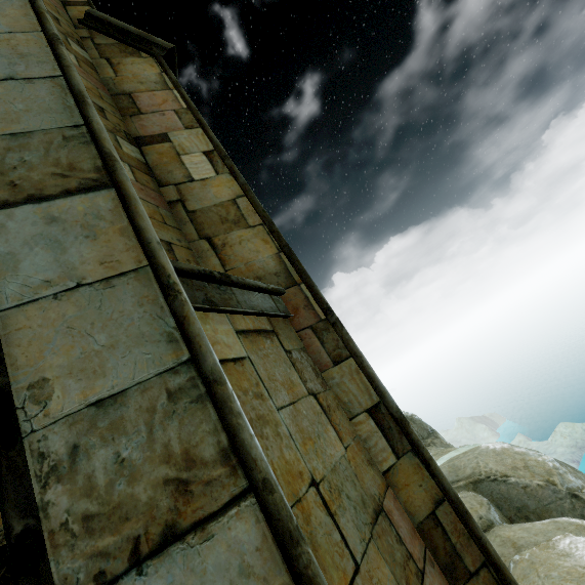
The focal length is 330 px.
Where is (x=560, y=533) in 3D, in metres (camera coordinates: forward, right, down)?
(4.73, 3.73, 3.35)

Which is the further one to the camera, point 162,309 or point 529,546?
point 529,546

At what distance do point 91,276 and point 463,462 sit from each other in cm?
833

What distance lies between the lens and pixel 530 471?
6496mm

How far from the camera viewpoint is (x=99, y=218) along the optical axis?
164 cm

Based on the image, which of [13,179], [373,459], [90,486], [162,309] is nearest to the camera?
[90,486]

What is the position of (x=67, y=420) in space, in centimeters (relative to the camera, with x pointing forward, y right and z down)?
(119, -83, 47)

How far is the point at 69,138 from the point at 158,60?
363cm

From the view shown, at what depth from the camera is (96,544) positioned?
3.42ft

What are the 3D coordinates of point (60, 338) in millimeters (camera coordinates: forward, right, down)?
(1321, -953, 189)

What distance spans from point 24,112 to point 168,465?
2173mm

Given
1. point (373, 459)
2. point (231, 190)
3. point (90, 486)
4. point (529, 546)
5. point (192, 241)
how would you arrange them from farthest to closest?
point (529, 546), point (231, 190), point (192, 241), point (373, 459), point (90, 486)

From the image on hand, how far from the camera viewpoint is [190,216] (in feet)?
11.0

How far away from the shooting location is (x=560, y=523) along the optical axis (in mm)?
4889

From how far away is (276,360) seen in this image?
7.67 feet

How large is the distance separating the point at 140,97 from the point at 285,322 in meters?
3.56

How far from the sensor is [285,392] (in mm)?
2156

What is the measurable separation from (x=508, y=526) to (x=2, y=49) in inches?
324

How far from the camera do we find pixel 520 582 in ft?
11.3

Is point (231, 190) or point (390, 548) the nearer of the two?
point (390, 548)

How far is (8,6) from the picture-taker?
7.82 ft

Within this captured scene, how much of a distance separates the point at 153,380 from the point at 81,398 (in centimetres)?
26

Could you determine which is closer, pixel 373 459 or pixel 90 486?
pixel 90 486
